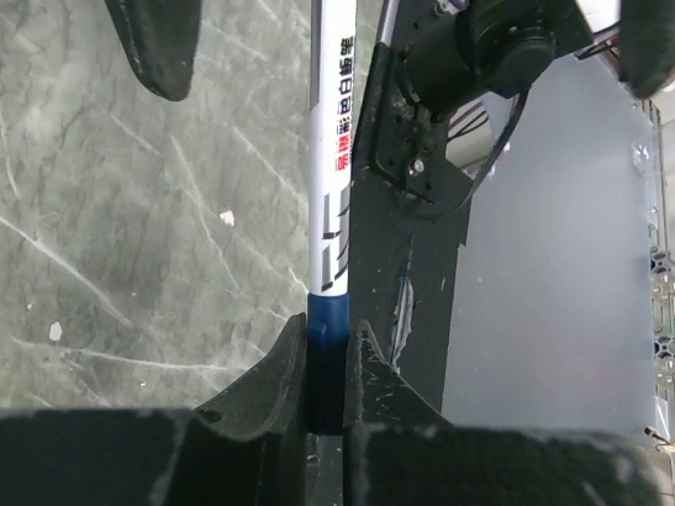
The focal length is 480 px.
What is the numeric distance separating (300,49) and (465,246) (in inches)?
7.92

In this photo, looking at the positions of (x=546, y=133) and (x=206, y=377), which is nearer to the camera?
(x=206, y=377)

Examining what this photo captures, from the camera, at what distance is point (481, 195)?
1.426 feet

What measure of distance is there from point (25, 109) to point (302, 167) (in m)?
0.15

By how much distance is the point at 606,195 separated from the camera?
0.60m

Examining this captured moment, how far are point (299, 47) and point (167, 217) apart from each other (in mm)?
163

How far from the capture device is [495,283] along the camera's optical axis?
0.42 metres

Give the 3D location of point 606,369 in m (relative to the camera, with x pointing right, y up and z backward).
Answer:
(0.296, -0.128, -0.512)

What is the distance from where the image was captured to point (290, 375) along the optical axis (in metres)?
0.10

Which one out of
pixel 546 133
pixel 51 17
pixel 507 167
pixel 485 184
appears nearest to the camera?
pixel 51 17

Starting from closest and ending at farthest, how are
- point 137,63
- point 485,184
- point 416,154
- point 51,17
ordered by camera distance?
point 137,63
point 51,17
point 416,154
point 485,184

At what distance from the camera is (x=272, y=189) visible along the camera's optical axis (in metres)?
0.31

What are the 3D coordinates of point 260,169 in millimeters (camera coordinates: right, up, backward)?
(-47, 52, -305)

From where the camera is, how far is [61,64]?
0.25 m

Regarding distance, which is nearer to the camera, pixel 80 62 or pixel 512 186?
pixel 80 62

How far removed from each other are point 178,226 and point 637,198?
64.7cm

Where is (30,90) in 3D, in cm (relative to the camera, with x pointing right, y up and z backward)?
(-14.7, 7.8, -23.8)

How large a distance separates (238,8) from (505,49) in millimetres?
174

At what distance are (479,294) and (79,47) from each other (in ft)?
1.06

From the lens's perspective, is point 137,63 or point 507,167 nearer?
point 137,63

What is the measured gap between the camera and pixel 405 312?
34.6 cm

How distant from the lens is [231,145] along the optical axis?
0.974 ft

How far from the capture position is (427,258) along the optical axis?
14.66 inches
